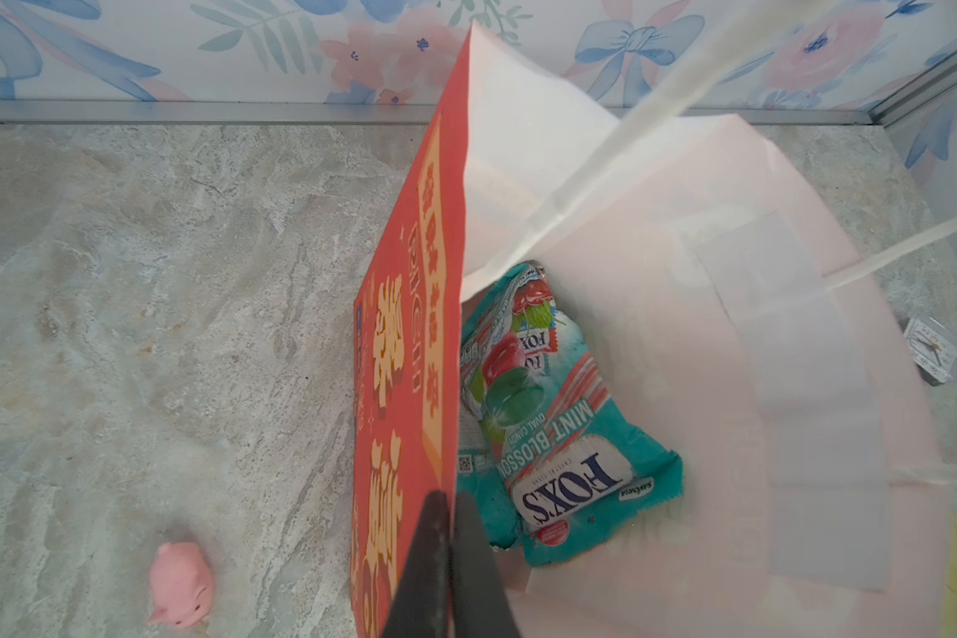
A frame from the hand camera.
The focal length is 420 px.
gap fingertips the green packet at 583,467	16cm
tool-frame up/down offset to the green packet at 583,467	down: 10cm
